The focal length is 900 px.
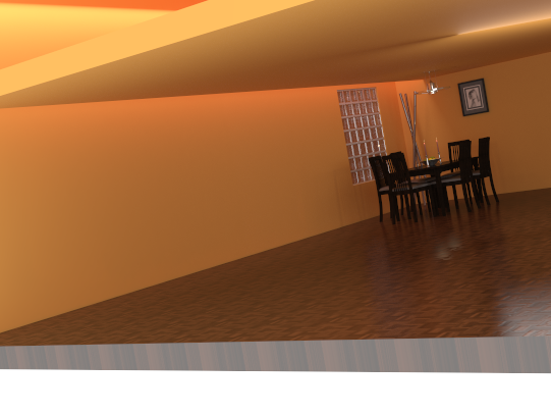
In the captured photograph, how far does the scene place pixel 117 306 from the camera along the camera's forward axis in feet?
24.3

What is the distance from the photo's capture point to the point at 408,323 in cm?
485

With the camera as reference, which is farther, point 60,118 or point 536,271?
point 60,118

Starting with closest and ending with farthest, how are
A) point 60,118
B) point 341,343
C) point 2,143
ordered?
1. point 341,343
2. point 2,143
3. point 60,118

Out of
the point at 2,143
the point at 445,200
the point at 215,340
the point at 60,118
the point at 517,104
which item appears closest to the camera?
the point at 215,340

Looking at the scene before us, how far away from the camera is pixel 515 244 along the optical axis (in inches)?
285

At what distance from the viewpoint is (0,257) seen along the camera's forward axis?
7.05 m

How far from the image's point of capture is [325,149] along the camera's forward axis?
37.1 ft

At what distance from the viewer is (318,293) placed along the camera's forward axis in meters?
6.38

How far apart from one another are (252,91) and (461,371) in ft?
18.2

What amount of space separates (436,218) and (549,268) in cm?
458

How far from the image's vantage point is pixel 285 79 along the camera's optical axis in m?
8.69

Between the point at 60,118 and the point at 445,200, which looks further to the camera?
the point at 445,200

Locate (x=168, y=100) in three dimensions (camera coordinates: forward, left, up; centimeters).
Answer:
(896, 107, 106)

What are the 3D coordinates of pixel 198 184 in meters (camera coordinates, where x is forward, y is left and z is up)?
(9.20, 0.79, 0.23)

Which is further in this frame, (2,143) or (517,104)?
(517,104)

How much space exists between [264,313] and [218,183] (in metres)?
3.74

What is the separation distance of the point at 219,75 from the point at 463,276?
2560 millimetres

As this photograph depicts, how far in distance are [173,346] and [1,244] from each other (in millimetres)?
2390

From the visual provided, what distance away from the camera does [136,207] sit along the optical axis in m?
8.42

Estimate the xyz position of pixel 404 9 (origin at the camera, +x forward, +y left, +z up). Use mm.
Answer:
(5469, -764, 1173)

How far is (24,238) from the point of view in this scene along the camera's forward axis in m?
7.27

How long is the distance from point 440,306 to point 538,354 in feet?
3.51
